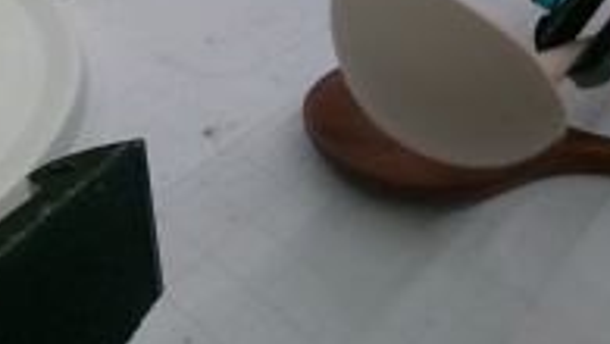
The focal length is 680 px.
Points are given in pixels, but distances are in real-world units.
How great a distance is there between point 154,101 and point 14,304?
0.22m

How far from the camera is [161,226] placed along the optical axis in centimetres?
24.4

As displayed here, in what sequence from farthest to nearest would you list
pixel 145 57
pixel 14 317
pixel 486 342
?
pixel 145 57
pixel 486 342
pixel 14 317

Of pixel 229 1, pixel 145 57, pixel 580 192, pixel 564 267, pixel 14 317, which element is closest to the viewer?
pixel 14 317

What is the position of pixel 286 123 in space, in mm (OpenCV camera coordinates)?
(-7, -20, 281)

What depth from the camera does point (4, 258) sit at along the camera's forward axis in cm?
6.8

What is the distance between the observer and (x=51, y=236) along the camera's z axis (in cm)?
7.5

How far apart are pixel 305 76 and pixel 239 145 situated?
50 mm

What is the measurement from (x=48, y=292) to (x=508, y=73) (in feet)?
0.48

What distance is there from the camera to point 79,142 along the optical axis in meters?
0.27

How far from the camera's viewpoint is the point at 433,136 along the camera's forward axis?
217mm

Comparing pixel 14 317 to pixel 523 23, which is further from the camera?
pixel 523 23

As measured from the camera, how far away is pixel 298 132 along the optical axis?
27.8 centimetres

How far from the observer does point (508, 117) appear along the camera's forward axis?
20.0 cm

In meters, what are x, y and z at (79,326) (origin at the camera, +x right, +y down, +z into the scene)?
(-0.024, 0.017, 0.080)

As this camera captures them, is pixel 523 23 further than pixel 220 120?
Yes

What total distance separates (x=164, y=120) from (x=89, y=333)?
0.665ft

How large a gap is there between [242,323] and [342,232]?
0.05 m

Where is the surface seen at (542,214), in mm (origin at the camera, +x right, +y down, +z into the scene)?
(92, 17, 255)

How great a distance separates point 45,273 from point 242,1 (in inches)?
10.96

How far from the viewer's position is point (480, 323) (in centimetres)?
22.2

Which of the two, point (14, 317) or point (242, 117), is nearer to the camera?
point (14, 317)

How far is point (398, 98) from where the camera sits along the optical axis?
0.21 m
